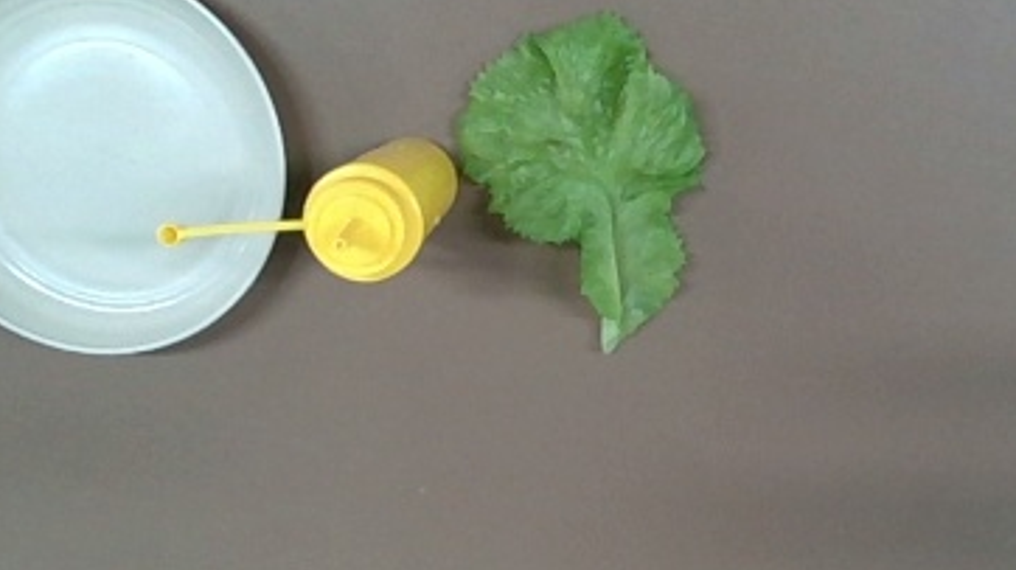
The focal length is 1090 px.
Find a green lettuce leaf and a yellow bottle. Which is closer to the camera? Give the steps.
Green lettuce leaf: pixel (582, 138), depth ≈ 55.3 cm
Yellow bottle: pixel (374, 206), depth ≈ 41.9 cm
Comparison: 41.9 < 55.3
Answer: yellow bottle
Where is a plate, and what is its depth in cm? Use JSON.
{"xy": [77, 108], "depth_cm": 55.2}
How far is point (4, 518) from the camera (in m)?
0.61
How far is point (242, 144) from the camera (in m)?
0.56
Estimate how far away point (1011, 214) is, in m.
0.58
